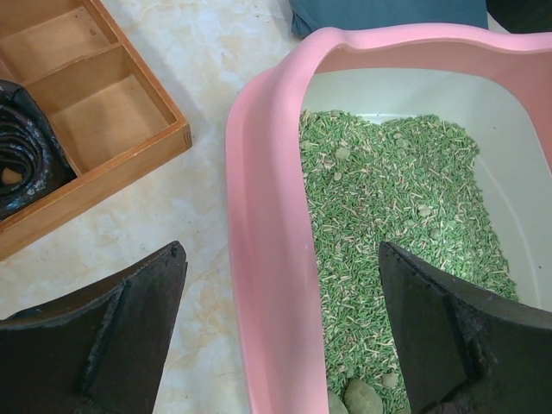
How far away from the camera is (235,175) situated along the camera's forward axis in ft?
0.747

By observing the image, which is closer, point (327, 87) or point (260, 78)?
point (260, 78)

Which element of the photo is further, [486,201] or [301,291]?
[486,201]

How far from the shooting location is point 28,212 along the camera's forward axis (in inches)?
8.91

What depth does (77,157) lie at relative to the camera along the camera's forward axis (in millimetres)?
285

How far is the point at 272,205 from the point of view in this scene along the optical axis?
0.180 m

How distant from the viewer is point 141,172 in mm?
285

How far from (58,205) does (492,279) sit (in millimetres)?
384

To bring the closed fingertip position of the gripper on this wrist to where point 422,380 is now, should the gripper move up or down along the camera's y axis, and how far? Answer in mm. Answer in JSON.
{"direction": "down", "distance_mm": 34}

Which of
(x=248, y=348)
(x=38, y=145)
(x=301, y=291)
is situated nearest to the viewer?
(x=301, y=291)

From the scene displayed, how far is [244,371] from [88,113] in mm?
252

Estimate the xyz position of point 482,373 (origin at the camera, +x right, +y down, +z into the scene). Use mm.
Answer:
(43, 36, 71)

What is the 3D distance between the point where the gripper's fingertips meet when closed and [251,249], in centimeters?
6.6

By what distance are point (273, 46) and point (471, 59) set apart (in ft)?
0.621

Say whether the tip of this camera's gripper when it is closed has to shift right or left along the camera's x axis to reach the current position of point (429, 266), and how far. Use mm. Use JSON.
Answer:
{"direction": "right", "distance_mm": 49}

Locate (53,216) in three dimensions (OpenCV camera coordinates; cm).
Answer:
(-17.0, 0.6, 25.1)

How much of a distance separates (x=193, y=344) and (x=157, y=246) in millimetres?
87

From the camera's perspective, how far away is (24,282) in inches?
10.31

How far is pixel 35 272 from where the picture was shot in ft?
0.868

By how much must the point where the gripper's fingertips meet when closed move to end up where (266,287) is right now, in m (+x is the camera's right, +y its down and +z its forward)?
(-0.009, 0.027, 0.044)

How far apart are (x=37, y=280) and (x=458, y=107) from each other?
40.5 cm

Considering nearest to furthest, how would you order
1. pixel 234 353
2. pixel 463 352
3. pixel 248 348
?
pixel 463 352, pixel 248 348, pixel 234 353

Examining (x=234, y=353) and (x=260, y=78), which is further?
(x=234, y=353)

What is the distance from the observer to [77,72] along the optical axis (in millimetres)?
265

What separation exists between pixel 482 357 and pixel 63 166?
262 millimetres

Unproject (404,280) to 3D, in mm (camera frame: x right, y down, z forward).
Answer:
(43, 25, 116)

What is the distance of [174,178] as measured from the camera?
0.301 metres
